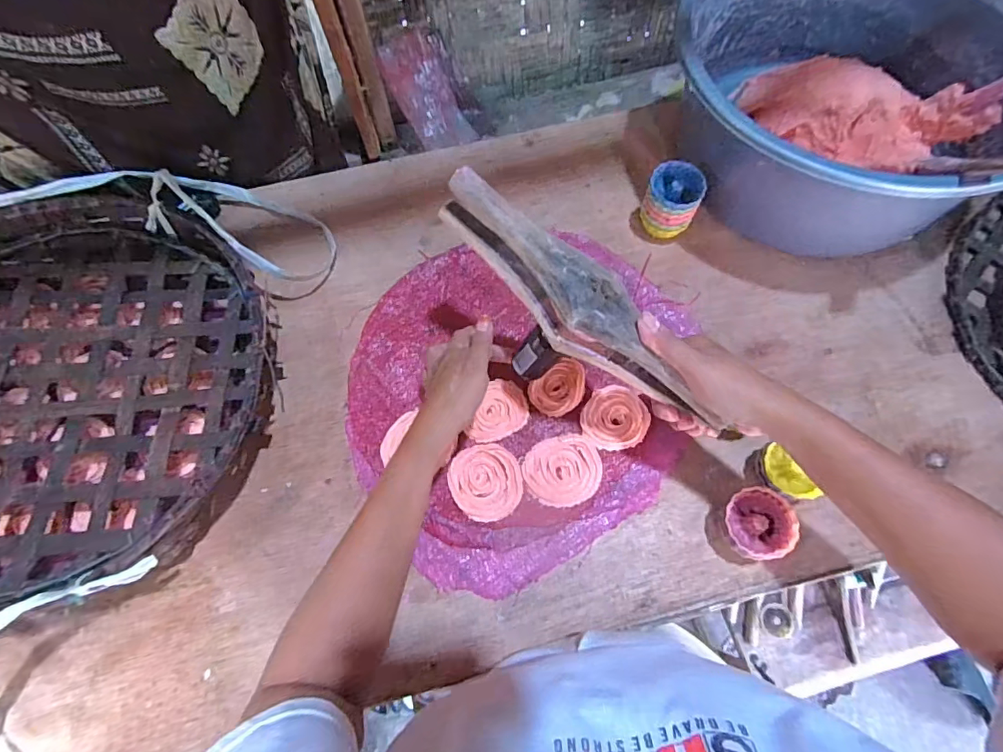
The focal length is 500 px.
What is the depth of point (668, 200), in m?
0.566
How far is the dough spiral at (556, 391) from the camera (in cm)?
54.8
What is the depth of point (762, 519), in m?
0.454
